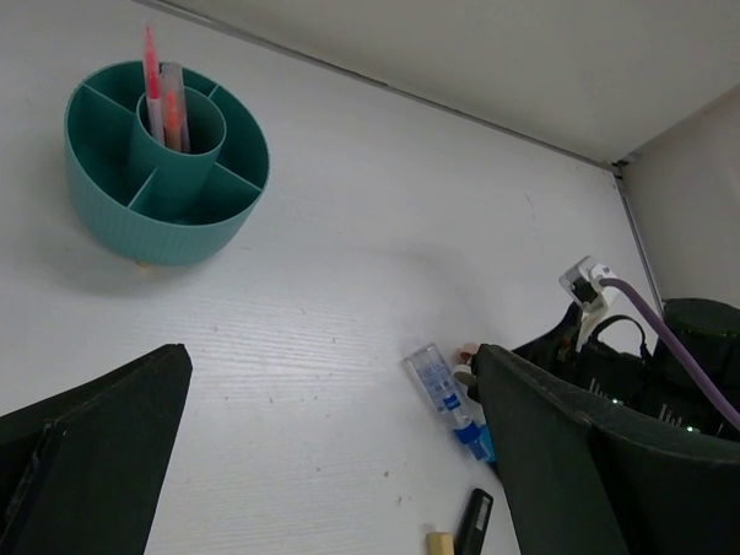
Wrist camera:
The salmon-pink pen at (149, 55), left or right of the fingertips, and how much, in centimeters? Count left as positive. 12.8
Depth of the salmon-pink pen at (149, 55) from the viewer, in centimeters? 31.8
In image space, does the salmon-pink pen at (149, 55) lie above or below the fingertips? above
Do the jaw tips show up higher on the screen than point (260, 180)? no
